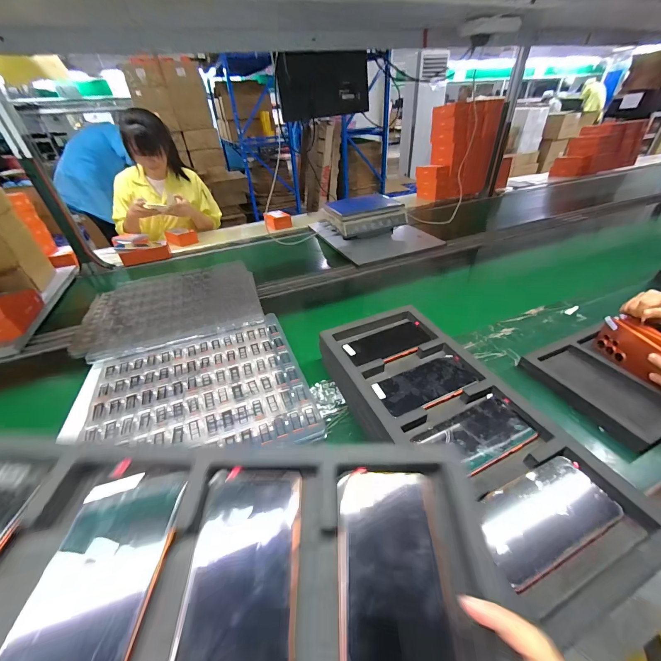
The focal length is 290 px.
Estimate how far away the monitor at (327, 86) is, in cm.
111.2
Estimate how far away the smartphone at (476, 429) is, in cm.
40.8
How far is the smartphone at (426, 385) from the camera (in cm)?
48.8
